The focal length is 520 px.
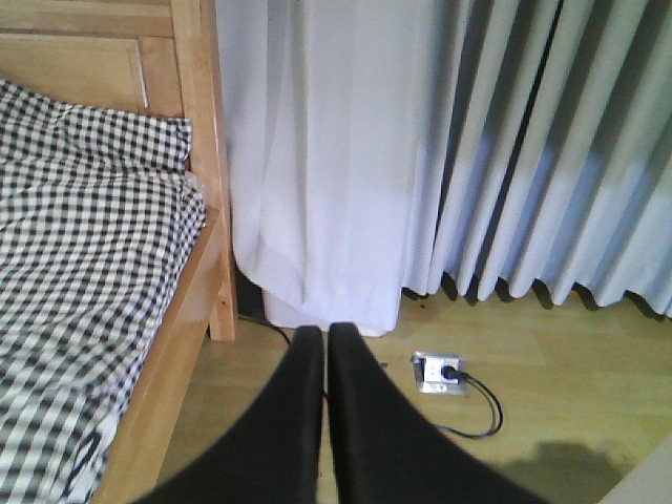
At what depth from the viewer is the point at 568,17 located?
103.7 centimetres

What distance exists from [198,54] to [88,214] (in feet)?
1.112

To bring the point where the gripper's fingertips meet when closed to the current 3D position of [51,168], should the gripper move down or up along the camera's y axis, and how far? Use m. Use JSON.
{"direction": "up", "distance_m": 0.132}

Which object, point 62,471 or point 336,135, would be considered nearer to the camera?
point 62,471

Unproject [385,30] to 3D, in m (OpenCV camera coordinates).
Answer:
(0.117, -0.378, 0.992)

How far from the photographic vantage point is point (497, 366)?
132.3 centimetres

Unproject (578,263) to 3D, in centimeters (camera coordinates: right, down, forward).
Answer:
(67.3, 8.9, 139.1)

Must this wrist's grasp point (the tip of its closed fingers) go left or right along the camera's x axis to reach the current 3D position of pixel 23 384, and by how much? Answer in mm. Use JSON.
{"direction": "left", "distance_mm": 304}

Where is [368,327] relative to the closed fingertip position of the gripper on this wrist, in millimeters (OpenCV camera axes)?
(111, 218, 1201)

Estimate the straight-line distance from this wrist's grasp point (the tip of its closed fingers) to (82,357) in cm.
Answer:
56.2

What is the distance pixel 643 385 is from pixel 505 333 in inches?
13.26

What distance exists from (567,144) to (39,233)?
1098 mm

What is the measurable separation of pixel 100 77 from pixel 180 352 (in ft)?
1.727

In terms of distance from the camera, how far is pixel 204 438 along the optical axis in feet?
3.669

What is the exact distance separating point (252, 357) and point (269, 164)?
497 mm

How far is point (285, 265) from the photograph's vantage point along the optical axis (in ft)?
3.925

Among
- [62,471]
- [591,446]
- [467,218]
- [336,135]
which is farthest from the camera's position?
[467,218]

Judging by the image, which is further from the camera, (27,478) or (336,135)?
(336,135)

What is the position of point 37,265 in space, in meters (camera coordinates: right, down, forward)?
(-0.411, 0.051, 0.751)

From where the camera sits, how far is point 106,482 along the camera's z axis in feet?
1.998

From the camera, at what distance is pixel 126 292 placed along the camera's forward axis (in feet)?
2.355

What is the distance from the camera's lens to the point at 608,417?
47.85 inches

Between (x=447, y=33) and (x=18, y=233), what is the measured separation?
0.875 meters

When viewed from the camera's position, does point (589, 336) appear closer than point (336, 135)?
No

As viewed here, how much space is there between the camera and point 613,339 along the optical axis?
1420 mm

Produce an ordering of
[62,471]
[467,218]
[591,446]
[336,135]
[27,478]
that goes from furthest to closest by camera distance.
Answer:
1. [467,218]
2. [591,446]
3. [336,135]
4. [62,471]
5. [27,478]

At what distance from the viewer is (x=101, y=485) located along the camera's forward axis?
0.599 metres
